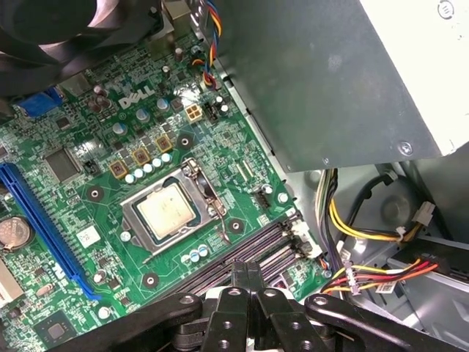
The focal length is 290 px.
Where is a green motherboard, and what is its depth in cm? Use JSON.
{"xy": [81, 197], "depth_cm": 20.7}
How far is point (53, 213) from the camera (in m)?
0.203
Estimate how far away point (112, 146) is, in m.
0.211
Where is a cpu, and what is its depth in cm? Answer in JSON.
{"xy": [165, 211], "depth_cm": 21.0}
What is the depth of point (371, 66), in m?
0.100
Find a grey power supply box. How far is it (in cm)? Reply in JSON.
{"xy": [330, 80], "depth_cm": 12.4}
